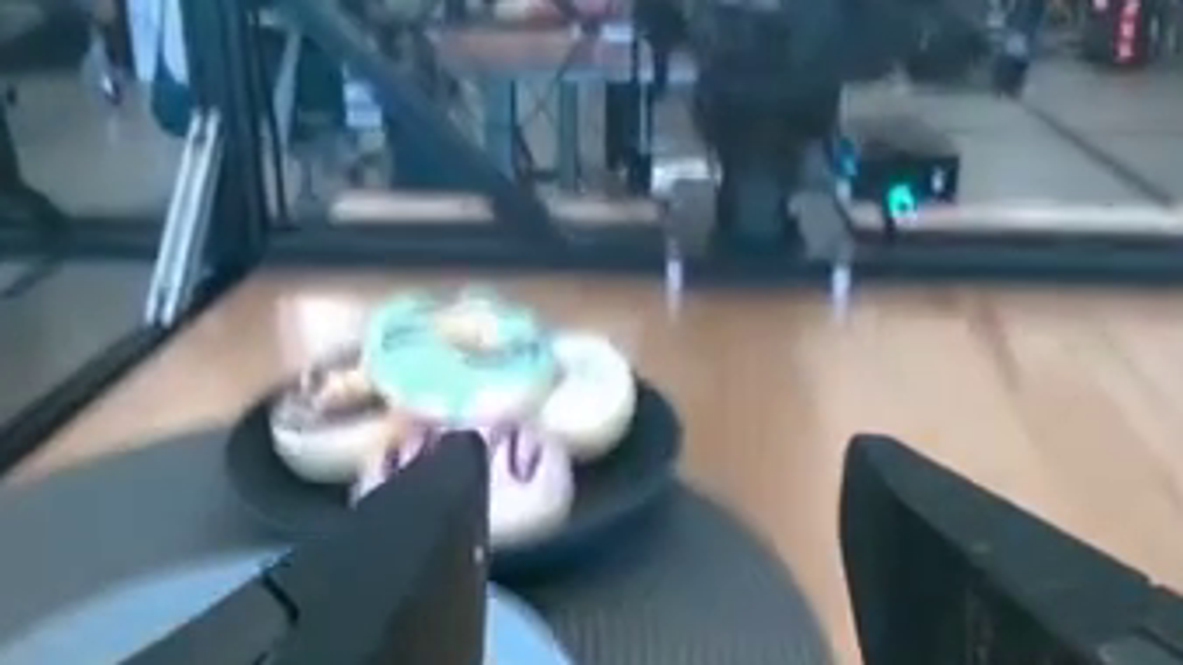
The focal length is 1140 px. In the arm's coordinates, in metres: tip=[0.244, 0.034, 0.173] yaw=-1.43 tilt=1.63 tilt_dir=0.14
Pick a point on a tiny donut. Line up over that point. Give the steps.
Tiny donut: at (589, 411)
Spot straight below the gripper: below the image
Error right in the image: about 0.003 m
Error up in the image: about 0.361 m
Image right, in the arm's axes = (cos(yaw), sin(yaw)) = (cos(-1.43), sin(-1.43)) = (0.140, -0.990)
Image up, in the arm's axes = (-sin(yaw), cos(yaw)) = (0.990, 0.140)
Move = error right * image right + error up * image up = 0.003 * (0.140, -0.990) + 0.361 * (0.990, 0.140) = (0.358, 0.048) m
Target = tip + move = (0.244, 0.034) + (0.358, 0.048) = (0.602, 0.082) m
Distance to move = sqrt(0.358^2 + 0.048^2) = 0.361 m
Lined up before the move (within 0.02 m)? 0.361 >= 0.02, so no
